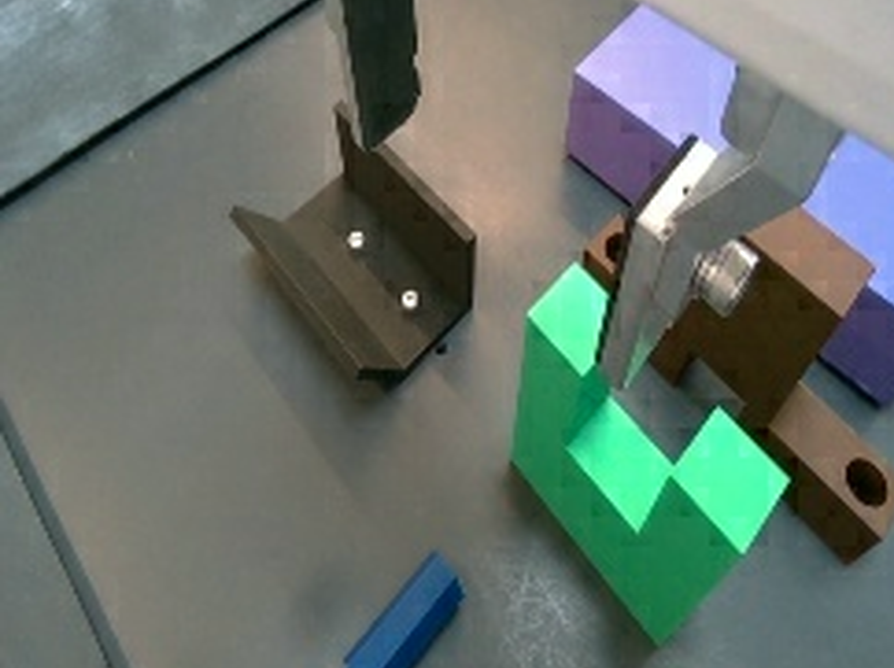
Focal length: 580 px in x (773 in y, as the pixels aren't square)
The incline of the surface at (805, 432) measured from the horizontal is 1 deg.
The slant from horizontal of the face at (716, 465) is 1 deg.
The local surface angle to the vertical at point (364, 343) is 39 deg.
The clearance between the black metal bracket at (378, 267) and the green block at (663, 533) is 2.7 inches.
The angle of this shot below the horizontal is 55 deg.
